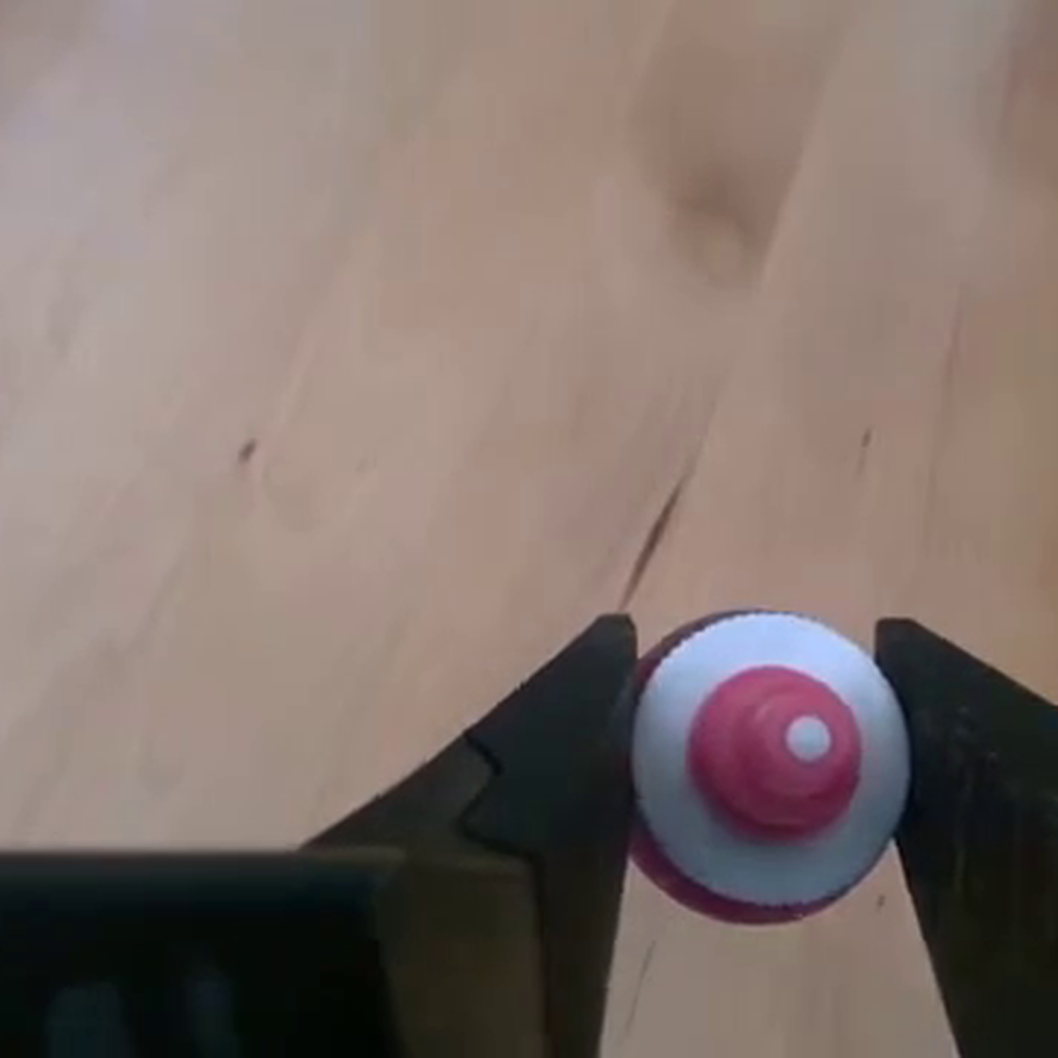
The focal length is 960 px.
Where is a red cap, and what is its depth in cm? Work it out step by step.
Position in the image: (771, 756)
Edge pixels: (691, 725), (856, 780)
Apparent span = √((856 − 691)² + (780 − 725)²) = 174 px
True span ≈ 1.5 cm
Depth = focal length × true span ÷ apparent span = 960 × 1.5 ÷ 174 = 8.3 cm
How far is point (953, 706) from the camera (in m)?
0.08
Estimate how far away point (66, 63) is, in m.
0.22
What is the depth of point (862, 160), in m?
0.22
